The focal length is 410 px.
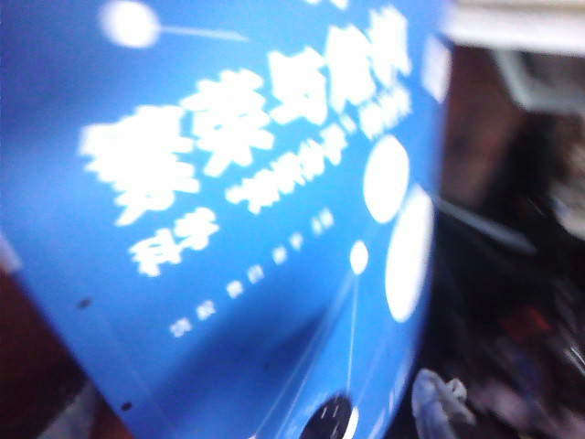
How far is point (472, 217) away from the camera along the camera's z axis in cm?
22.4

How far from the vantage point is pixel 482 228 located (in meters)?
0.22

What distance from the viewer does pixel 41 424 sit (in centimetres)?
7.8
